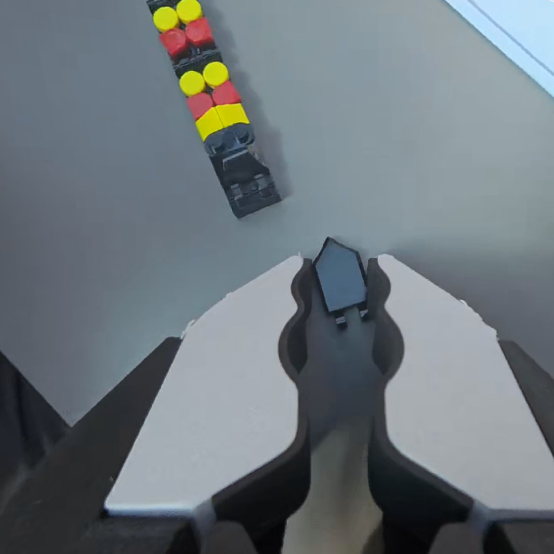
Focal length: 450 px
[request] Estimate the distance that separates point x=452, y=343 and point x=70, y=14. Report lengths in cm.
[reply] The distance separating point x=452, y=343 and point x=70, y=14 is roughly 17.1 cm.
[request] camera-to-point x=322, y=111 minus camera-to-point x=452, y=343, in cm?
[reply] Along the optical axis, point x=322, y=111 is offset behind point x=452, y=343 by 6.6 cm.
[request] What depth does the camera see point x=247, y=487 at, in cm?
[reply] The range from the camera to point x=247, y=487 is 6.5 cm.
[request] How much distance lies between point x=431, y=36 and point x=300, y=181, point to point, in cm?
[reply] The distance of point x=431, y=36 from point x=300, y=181 is about 6.9 cm.
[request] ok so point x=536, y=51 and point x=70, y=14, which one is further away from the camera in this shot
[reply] Between point x=536, y=51 and point x=70, y=14, the more distant from the lens is point x=70, y=14.
